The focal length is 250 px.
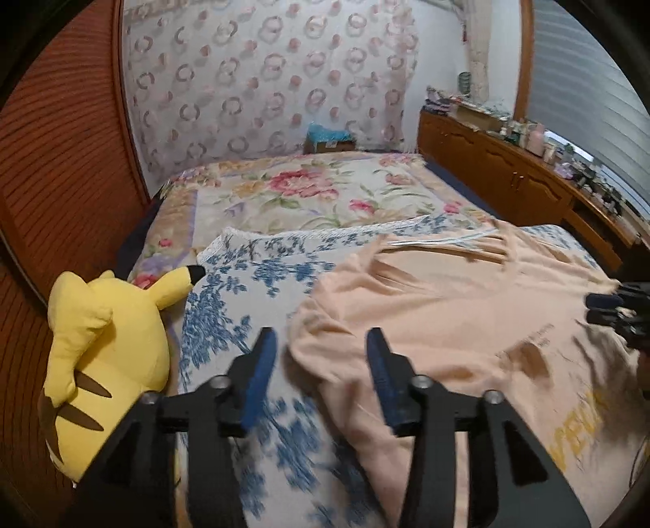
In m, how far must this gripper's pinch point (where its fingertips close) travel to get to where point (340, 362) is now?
0.03

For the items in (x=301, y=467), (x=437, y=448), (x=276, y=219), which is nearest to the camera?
(x=437, y=448)

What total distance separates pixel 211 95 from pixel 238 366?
1908 millimetres

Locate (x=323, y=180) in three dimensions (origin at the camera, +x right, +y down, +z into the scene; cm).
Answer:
(0.5, -38.6, 102.8)

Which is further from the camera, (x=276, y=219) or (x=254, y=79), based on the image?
(x=254, y=79)

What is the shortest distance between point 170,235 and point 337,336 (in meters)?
0.68

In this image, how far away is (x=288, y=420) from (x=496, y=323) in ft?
0.64

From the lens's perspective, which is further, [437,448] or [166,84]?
[166,84]

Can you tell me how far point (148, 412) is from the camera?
5.4cm

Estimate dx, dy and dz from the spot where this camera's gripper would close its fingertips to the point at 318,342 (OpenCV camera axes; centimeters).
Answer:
(-0.2, 1.1, 2.6)

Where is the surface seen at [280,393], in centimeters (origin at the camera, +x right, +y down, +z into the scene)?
(-2.8, 8.3, 15.3)

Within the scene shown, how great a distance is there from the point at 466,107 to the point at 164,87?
214.8 centimetres

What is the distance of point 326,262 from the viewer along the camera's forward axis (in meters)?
0.25

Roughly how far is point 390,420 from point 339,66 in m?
2.06

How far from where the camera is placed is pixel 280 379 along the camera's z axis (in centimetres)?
16.0

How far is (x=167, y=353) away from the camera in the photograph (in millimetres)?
368

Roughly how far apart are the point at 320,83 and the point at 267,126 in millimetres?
521

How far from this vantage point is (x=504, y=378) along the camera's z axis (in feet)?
0.46

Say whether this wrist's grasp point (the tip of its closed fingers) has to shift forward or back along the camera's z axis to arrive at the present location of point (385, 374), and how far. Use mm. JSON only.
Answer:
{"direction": "back", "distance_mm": 48}

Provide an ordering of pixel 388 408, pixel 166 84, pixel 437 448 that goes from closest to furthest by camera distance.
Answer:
1. pixel 437 448
2. pixel 388 408
3. pixel 166 84

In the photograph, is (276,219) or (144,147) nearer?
(276,219)

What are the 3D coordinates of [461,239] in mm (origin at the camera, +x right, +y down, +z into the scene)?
(171, -38, 275)

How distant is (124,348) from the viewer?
280 millimetres

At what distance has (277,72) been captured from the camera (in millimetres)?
1337

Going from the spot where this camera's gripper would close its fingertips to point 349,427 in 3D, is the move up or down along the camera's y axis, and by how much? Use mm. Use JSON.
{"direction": "down", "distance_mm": 56}

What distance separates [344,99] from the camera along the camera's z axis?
159.9cm

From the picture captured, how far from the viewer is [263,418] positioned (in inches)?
5.48
